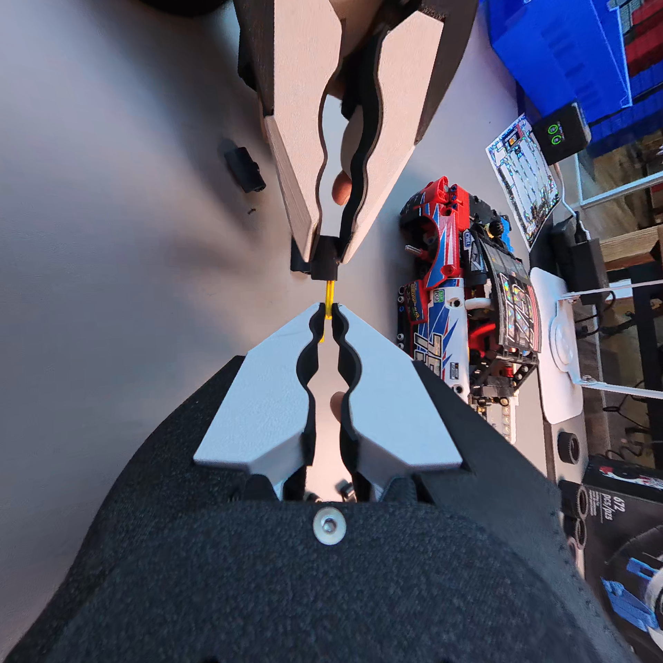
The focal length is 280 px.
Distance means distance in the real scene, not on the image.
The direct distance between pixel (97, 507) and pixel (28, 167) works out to 5.8 inches.
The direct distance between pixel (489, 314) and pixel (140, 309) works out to 9.5 inches.
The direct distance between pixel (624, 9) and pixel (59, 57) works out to 238.1 inches.
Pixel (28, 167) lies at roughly 4.6 inches from the camera.
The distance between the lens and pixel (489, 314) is 9.1 inches.
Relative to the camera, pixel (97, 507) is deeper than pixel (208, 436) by 1.9 inches.
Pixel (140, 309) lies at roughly 5.3 inches from the camera.
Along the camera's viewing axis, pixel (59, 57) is 5.0 inches out.
